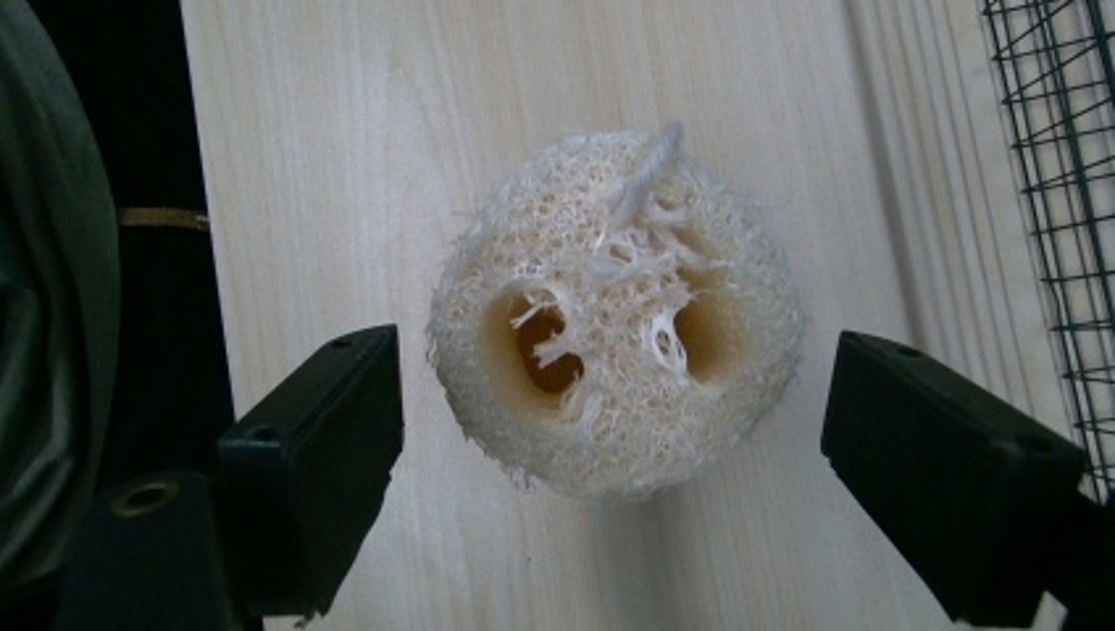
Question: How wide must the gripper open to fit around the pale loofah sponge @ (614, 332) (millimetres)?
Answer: Maybe 58 mm.

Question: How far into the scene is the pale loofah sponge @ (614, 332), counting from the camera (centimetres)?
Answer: Around 9.3 cm.

